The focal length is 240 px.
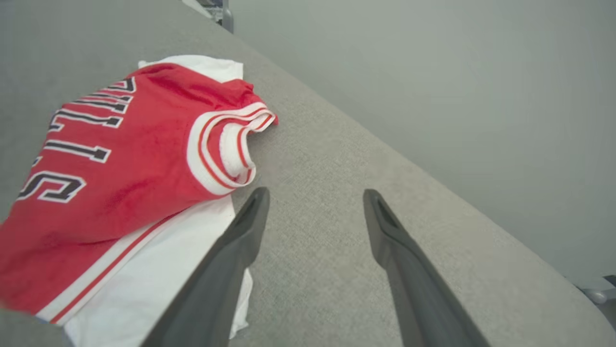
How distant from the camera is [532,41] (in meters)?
0.33

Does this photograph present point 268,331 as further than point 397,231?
Yes

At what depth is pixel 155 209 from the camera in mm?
187

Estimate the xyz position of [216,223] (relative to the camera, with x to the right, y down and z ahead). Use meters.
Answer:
(-0.083, 0.047, 0.216)

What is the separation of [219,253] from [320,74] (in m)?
0.62

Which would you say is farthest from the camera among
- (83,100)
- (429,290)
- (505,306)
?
(505,306)

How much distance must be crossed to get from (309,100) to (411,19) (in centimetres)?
25.2

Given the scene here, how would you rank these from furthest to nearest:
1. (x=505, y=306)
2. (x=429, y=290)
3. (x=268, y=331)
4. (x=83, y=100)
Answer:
1. (x=505, y=306)
2. (x=83, y=100)
3. (x=268, y=331)
4. (x=429, y=290)

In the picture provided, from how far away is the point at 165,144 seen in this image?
0.671 feet

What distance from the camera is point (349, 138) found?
0.34 metres

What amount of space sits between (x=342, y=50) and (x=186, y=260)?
1.722 ft

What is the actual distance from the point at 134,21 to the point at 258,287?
0.44 meters

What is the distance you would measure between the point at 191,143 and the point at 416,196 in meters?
0.27

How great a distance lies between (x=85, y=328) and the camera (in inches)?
6.36

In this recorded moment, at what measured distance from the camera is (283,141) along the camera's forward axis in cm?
29.4

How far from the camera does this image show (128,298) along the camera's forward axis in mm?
175

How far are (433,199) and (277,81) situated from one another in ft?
0.94

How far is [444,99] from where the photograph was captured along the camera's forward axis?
0.46m

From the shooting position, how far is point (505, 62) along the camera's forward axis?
0.37 metres

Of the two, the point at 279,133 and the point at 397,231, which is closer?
the point at 397,231

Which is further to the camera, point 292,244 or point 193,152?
point 292,244

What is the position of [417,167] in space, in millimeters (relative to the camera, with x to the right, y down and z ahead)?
(164, -7, 351)

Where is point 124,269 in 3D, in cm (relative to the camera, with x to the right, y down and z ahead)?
(-14.5, 7.7, 18.2)
